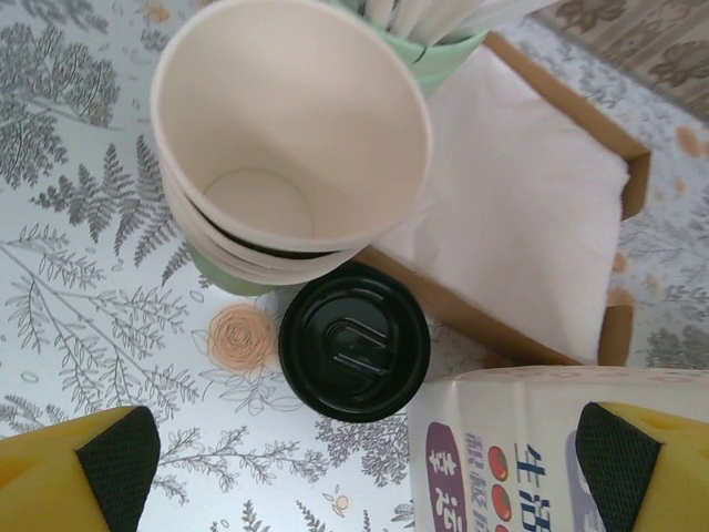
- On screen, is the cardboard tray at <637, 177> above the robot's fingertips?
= yes
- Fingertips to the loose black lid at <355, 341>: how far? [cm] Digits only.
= 17.4
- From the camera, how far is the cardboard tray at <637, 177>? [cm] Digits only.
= 35.8
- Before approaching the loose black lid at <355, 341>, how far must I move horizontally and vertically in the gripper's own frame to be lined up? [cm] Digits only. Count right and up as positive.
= [-0.4, -8.7]
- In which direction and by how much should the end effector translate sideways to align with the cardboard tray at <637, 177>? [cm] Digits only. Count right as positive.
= 23.1
